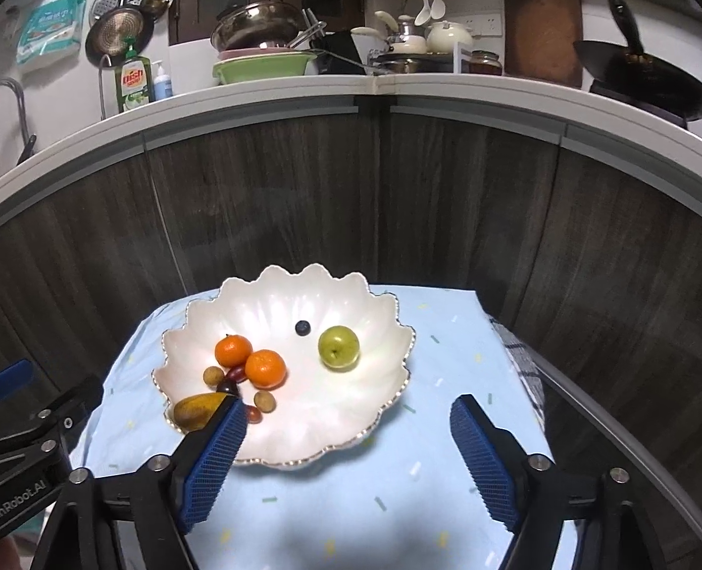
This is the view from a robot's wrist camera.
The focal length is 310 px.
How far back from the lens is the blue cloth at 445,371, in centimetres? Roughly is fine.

Approximately 35cm

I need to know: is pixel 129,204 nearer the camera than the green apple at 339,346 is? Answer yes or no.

No

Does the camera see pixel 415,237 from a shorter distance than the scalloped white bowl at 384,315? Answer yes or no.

No

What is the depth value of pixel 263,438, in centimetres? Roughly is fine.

Approximately 28cm

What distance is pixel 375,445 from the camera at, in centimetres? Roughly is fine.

Approximately 28cm

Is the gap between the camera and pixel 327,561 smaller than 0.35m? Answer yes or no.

Yes

